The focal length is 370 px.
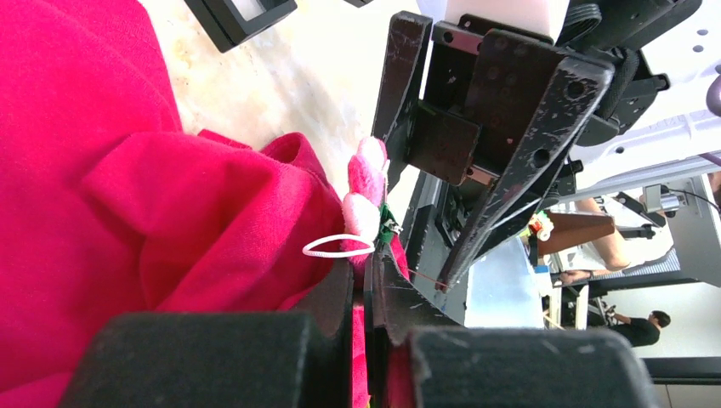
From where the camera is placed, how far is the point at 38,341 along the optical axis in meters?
0.105

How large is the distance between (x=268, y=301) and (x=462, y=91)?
158 millimetres

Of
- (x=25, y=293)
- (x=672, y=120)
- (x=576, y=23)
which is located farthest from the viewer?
(x=672, y=120)

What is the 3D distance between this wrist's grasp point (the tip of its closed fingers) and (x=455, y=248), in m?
0.057

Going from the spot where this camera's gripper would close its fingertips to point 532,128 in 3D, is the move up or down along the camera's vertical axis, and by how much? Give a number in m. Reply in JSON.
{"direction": "up", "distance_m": 0.055}

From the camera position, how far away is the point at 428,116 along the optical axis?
0.726ft

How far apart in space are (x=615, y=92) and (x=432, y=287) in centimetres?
23.1

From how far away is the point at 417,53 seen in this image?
0.189m

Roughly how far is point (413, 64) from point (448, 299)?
27.8 cm

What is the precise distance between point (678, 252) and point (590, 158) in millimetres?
866

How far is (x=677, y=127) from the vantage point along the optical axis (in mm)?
363

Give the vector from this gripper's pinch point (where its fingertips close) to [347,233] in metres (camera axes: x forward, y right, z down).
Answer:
(-0.022, -0.007, -0.009)

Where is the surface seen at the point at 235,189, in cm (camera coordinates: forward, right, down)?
(12.2, -4.4, -0.5)

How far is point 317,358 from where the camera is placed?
45 millimetres

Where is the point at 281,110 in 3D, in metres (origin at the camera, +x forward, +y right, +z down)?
(0.240, -0.056, -0.061)

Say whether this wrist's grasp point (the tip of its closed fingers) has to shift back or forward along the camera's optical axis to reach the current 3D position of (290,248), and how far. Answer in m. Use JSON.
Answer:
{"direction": "back", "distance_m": 0.022}

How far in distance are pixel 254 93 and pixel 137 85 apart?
10.5 centimetres

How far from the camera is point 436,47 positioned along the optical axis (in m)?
0.207

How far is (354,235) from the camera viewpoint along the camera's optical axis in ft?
0.408

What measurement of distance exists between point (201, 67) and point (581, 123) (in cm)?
18.9

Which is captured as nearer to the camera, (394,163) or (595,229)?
(394,163)

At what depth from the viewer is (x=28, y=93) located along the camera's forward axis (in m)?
0.101

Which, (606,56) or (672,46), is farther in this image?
(672,46)

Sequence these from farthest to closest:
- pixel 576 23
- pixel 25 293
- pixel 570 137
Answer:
1. pixel 576 23
2. pixel 570 137
3. pixel 25 293

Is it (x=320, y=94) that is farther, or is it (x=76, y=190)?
(x=320, y=94)

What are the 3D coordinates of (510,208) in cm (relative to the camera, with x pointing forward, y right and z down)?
(20.3, 8.0, 0.3)

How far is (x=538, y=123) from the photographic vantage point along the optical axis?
0.560ft
